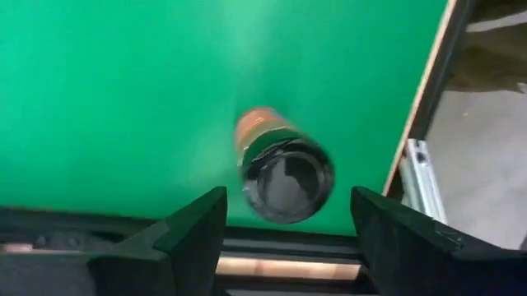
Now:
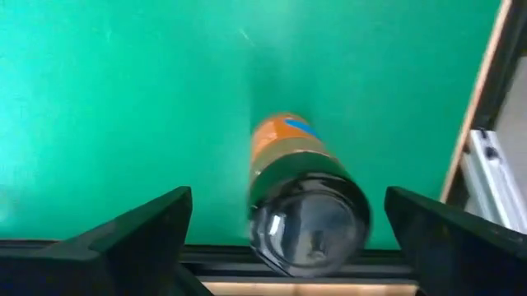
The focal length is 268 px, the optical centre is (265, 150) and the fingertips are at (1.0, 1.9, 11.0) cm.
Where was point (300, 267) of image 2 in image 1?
[276, 213]
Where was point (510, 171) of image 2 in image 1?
[433, 172]
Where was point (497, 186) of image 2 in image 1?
[424, 183]
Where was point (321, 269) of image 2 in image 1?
[291, 216]
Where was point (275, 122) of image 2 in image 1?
[258, 111]
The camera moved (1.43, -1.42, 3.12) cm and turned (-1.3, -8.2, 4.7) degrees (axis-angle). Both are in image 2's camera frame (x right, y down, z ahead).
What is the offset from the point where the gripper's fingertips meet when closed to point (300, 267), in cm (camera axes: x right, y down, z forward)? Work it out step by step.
Match in image 1: (276, 213)
Lens distortion: small
Without the rotation = (276, 213) rotated by (1.3, 8.2, -4.7) degrees = (320, 205)
Shift in y = 205 - 267 = -62 px
Pixels from centre = 205 - 150 = 55 px
Depth = (focal length * move down - pixels from centre * move ahead) / shift = (268 * (-1.42) - 55 * 3.12) / (-62) = (-380.56 - 171.6) / (-62) = -552.16 / (-62) = 8.9 cm
Right of the camera = (x - centre x) * depth / focal length = (300 - 265) * 8.9 / 268 = 1.2 cm
Down from the camera = (y - centre y) * depth / focal length = (267 - 150) * 8.9 / 268 = 3.9 cm
Offset = (right, down, depth) - fingertips = (1.2, 3.9, 8.9) - (1.0, 1.9, 11.0) = (0.2, 2.0, -2.1) cm
Between the fingers? maybe
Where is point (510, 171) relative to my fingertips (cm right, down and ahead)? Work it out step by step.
Match in image 1: (433, 172)
Lens distortion: small
Without the rotation = (433, 172) rotated by (1.3, 8.2, -4.7) degrees = (493, 151)
Shift in y = 151 - 171 = -20 px
Pixels from centre = 151 - 150 = 1 px
Depth = (focal length * move down - pixels from centre * move ahead) / shift = (268 * (-1.42) - 1 * 3.12) / (-20) = (-380.56 - 3.12) / (-20) = -383.68 / (-20) = 19.2 cm
Right of the camera ~ 17.8 cm
Down from the camera ~ 1.5 cm
Offset = (right, down, depth) - fingertips = (17.8, 1.5, 19.2) - (1.0, 1.9, 11.0) = (16.8, -0.4, 8.2) cm
Between the fingers? no
